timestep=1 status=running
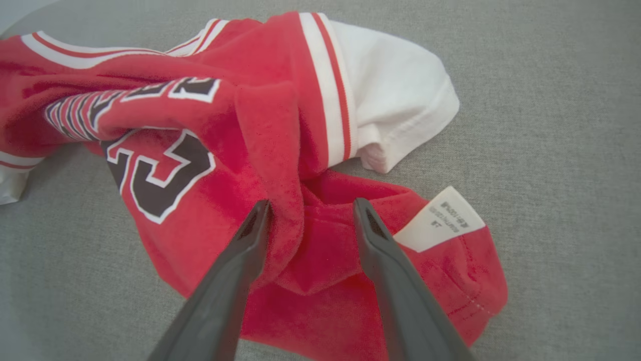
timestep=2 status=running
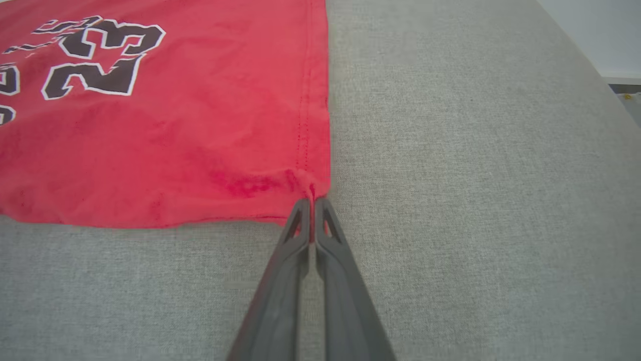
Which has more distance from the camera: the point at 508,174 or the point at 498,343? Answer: the point at 508,174
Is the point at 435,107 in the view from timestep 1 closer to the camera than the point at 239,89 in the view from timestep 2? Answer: yes
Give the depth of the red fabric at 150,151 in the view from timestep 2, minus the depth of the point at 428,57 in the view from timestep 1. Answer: 26 millimetres
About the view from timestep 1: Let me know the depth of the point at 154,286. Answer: about 154 millimetres
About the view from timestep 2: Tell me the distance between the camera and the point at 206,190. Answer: about 155 millimetres
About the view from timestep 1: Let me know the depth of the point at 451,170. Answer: about 149 millimetres
